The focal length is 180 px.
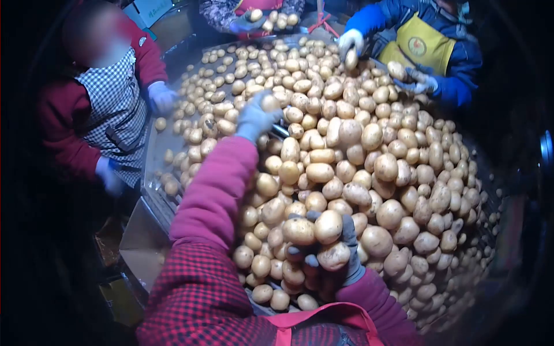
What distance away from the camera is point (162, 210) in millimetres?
444

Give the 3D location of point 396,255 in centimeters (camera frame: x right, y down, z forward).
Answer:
(22.8, 15.8, 27.6)

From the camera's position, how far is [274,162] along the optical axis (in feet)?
1.435

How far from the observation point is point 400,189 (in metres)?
0.345

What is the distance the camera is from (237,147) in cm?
32.1

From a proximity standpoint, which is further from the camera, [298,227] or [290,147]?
[290,147]

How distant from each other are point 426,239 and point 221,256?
0.398m

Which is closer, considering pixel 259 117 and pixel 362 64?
pixel 259 117

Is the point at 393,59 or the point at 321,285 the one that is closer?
the point at 321,285

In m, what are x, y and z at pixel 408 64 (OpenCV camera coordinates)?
(0.527, -0.470, 0.487)

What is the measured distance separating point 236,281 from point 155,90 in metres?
0.711

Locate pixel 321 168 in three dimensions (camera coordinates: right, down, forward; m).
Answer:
(0.084, -0.018, 0.373)

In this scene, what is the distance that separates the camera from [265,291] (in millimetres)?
340

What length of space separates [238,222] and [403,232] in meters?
0.369

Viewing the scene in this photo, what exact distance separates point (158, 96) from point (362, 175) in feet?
2.387

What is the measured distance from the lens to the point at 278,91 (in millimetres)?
493

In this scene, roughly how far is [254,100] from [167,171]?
1.264 ft

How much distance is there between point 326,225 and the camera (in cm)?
26.1

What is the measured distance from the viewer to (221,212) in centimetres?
27.1

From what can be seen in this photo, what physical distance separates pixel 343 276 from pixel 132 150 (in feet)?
2.980

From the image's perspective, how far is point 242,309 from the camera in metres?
0.171
